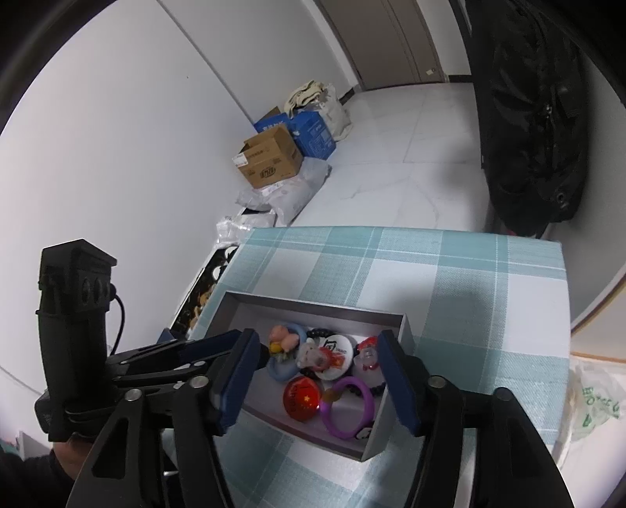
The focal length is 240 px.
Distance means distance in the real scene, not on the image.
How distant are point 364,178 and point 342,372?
1.029 meters

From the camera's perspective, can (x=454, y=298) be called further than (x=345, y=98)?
No

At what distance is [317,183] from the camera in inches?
43.85

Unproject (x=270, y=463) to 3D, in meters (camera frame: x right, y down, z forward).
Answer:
(-0.046, 0.182, 0.170)

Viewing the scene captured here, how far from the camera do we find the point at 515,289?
164mm

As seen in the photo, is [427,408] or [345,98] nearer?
[427,408]

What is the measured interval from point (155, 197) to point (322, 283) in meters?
0.963

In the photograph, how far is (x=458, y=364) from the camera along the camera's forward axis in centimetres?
16.0

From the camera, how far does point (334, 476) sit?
0.145 metres

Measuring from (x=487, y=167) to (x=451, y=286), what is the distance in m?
0.302

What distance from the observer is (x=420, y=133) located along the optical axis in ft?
3.599

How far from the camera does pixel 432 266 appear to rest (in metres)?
0.220

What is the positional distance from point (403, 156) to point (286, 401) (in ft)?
3.798

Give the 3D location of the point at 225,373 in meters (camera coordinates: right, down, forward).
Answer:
(-0.033, 0.036, 0.075)

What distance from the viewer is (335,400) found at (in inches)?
7.04

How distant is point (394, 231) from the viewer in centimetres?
26.5
